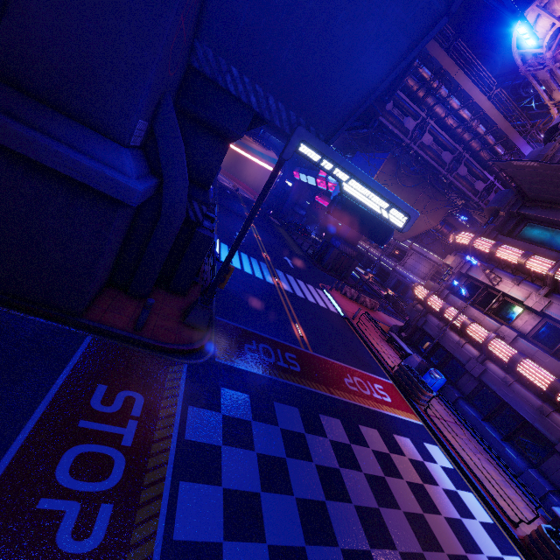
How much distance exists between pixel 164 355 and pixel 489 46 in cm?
7600

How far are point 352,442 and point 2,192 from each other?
11.5m

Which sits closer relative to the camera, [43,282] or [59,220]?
[59,220]

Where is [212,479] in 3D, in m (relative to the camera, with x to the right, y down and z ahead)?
(-1.42, 4.17, 5.86)

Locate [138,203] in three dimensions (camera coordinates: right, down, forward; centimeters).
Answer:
(-329, -178, 652)

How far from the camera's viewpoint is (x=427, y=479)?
380 inches

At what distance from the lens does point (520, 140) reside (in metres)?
23.7

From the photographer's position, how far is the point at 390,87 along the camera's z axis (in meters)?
9.06

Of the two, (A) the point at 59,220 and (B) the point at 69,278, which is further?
(B) the point at 69,278

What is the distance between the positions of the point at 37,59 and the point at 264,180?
6831 cm

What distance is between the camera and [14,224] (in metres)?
6.26

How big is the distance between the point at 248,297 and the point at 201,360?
6.46m

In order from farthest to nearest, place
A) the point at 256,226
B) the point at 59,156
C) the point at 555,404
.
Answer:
the point at 256,226 → the point at 555,404 → the point at 59,156

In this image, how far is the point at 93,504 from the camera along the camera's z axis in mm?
4527

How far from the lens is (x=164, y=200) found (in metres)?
8.37

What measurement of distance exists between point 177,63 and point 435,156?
25.1 metres

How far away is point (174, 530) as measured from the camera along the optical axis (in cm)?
479

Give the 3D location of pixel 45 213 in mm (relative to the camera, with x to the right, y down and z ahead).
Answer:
(-5270, -1502, 6281)

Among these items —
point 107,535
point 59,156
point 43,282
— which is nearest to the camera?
point 107,535

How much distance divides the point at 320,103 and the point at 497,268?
15718 millimetres

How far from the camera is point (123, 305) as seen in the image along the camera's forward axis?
28.8ft

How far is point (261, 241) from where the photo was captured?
96.5 feet

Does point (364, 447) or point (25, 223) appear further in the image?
point (364, 447)
